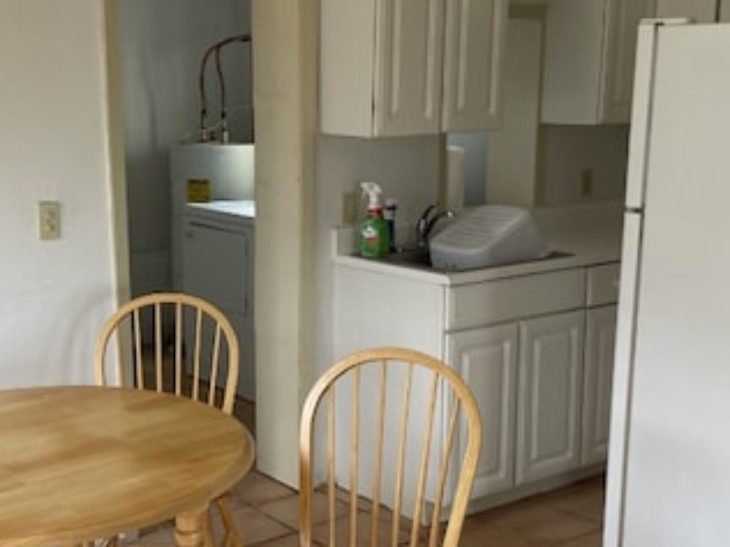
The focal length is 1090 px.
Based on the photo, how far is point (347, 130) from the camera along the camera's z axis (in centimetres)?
365

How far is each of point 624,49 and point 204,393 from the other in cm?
219

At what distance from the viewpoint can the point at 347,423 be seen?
383cm

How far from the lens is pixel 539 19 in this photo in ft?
14.1

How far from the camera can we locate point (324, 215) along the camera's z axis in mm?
3824

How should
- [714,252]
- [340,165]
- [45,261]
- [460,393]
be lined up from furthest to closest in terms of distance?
1. [340,165]
2. [45,261]
3. [714,252]
4. [460,393]

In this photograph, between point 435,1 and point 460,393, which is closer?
point 460,393

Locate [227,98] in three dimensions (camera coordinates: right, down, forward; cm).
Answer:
(-75, -95, 587)

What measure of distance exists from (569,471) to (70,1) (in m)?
2.36

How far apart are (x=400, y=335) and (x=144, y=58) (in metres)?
2.69

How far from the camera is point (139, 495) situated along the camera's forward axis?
202cm

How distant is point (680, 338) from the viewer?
2769 millimetres

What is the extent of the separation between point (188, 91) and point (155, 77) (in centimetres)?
20

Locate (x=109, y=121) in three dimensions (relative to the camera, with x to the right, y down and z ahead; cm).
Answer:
(-76, -45, 320)

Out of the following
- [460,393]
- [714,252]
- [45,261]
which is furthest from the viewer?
[45,261]

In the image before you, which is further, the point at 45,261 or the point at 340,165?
the point at 340,165

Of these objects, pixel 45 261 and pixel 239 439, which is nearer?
pixel 239 439

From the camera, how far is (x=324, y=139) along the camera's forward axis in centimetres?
378

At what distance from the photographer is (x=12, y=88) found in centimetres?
301

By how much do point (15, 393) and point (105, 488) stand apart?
2.51 ft

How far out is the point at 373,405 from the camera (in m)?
3.72

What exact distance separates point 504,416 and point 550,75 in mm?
1425

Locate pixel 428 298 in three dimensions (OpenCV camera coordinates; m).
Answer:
(0.20, 0.08, 3.52)
